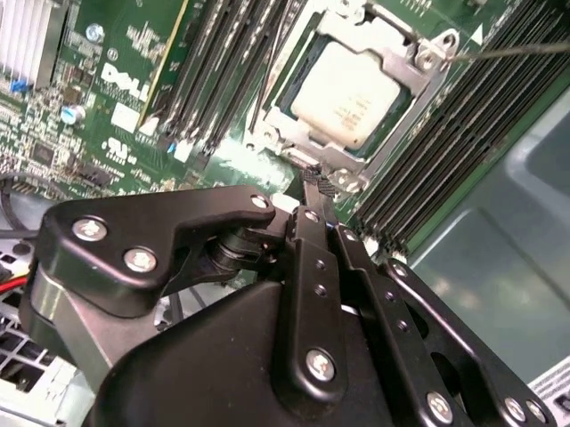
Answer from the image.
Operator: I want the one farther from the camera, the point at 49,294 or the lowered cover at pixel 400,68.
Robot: lowered cover at pixel 400,68
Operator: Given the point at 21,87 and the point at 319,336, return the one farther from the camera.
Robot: point at 21,87
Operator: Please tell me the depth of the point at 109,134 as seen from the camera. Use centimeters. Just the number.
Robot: 19.5
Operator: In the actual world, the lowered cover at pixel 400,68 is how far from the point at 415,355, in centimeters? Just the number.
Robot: 13.3
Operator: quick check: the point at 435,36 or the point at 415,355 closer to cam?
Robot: point at 415,355
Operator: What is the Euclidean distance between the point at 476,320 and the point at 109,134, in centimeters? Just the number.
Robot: 20.8
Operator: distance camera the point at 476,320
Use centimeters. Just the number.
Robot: 15.7
